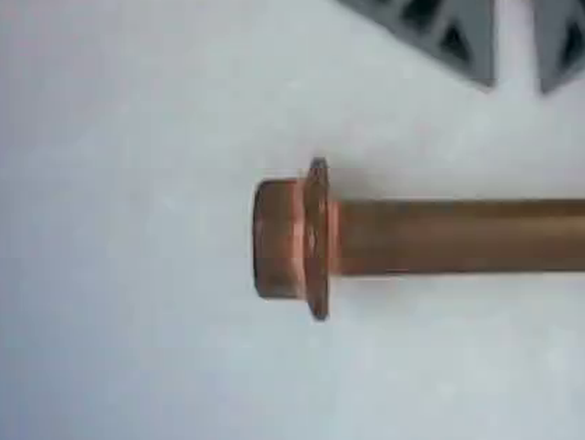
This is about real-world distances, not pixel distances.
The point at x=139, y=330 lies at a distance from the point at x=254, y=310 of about 0.034 m.
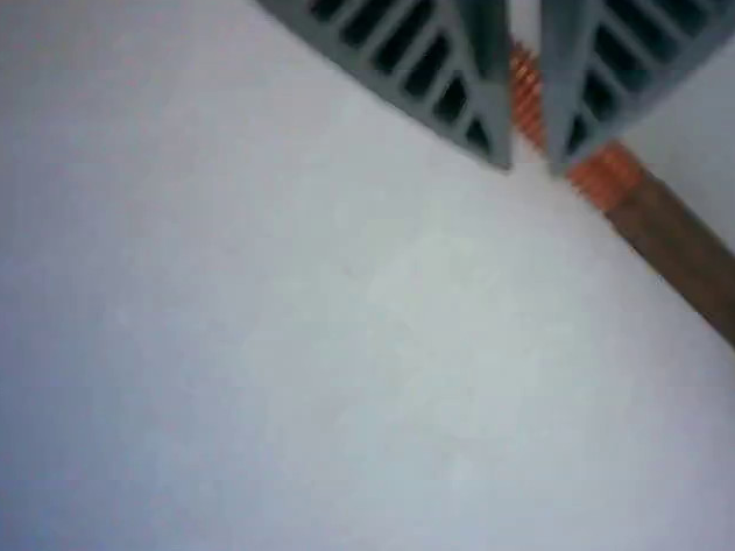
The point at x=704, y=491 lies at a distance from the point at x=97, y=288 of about 0.197 m.
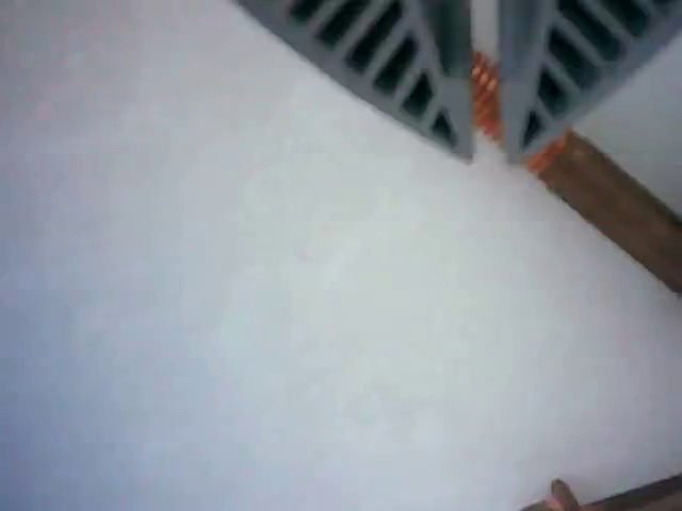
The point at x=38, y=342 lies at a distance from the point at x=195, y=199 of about 0.073 m.
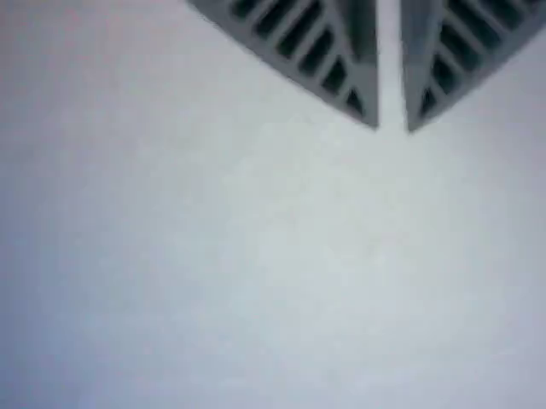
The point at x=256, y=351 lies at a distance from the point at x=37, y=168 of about 0.136 m.
